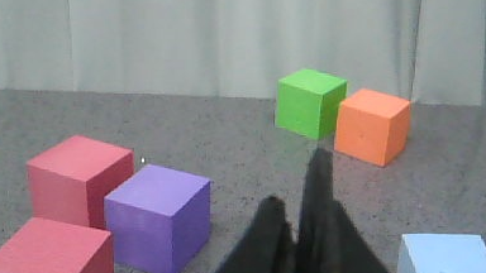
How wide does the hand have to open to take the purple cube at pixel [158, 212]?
~0.091 metres
